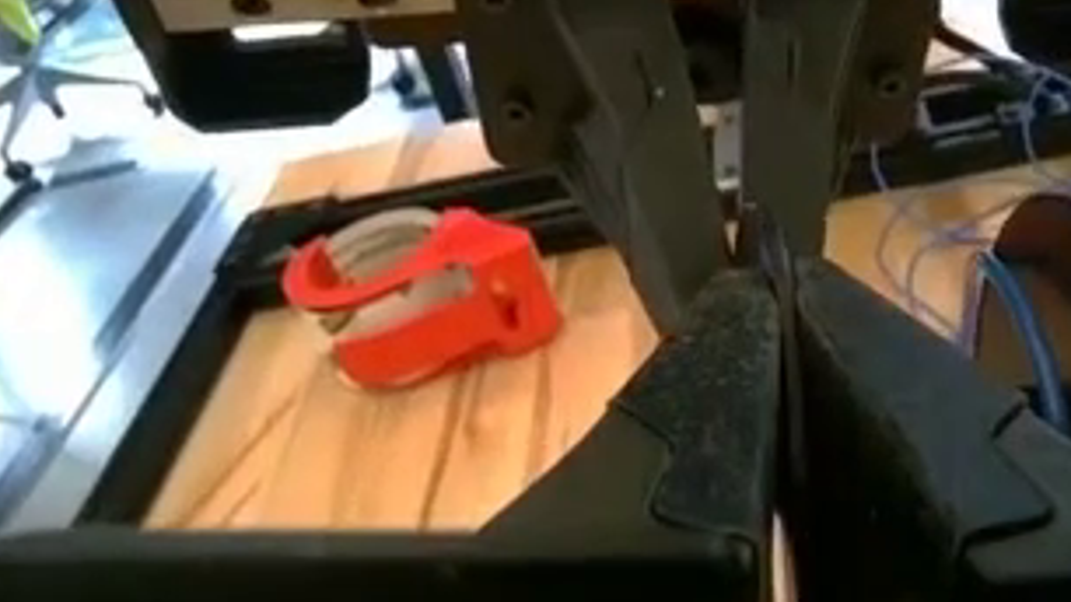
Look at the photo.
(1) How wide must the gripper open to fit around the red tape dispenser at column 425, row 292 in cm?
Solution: Close to 10.8 centimeters.
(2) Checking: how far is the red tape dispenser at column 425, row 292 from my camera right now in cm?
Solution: Roughly 53.4 centimeters.
